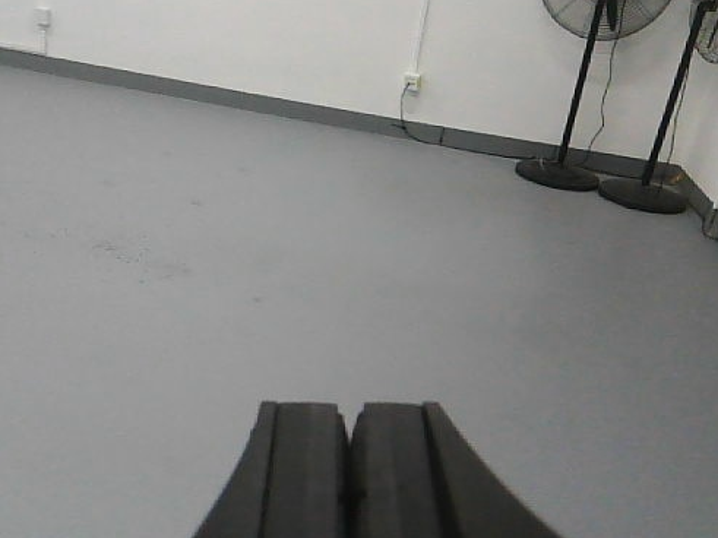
1. Guess how far the spot at pixel (51,198) is from the lens.
around 8.0ft
2. Guess how far the spot at pixel (376,294) is from the lens.
around 7.1ft
3. Guess how far the spot at pixel (492,101) is from the lens.
around 11.8ft
